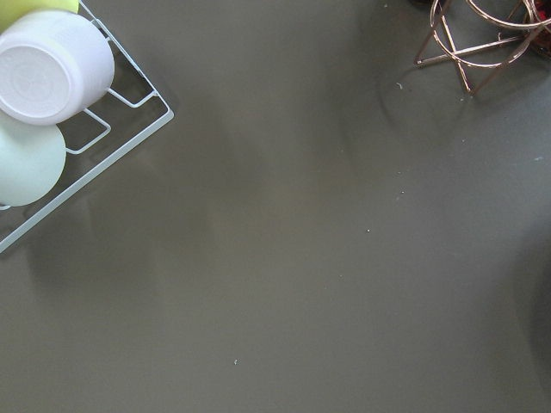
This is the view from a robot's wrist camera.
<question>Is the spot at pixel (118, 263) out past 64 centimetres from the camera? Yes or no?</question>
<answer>no</answer>
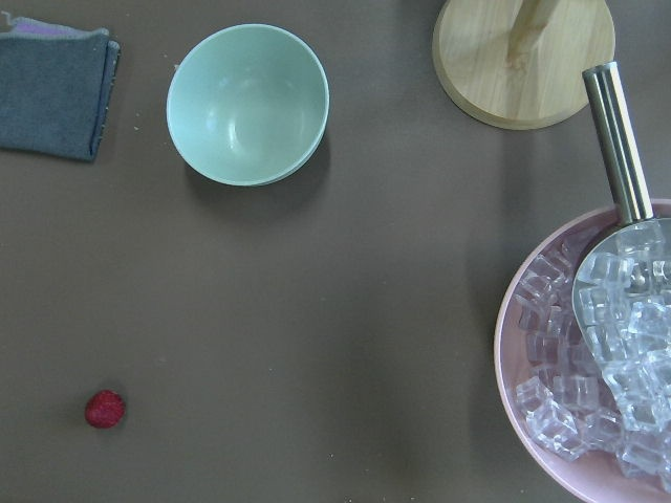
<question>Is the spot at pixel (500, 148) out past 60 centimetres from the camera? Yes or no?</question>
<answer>no</answer>
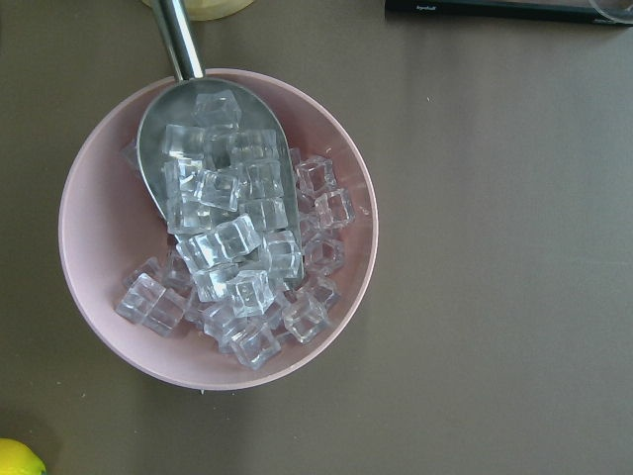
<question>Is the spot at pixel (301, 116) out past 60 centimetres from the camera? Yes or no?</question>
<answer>no</answer>
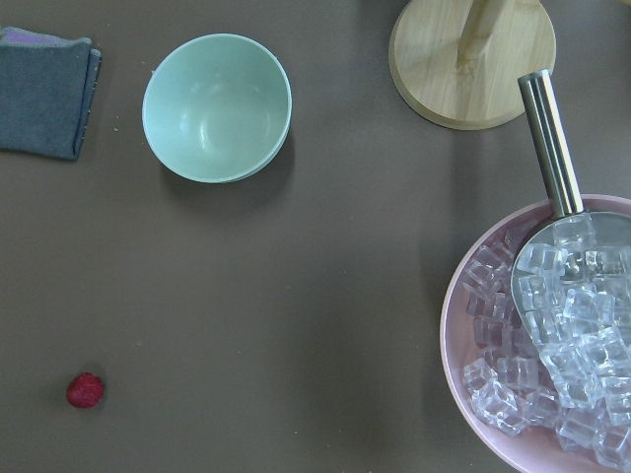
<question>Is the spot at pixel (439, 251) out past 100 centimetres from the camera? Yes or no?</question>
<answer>no</answer>
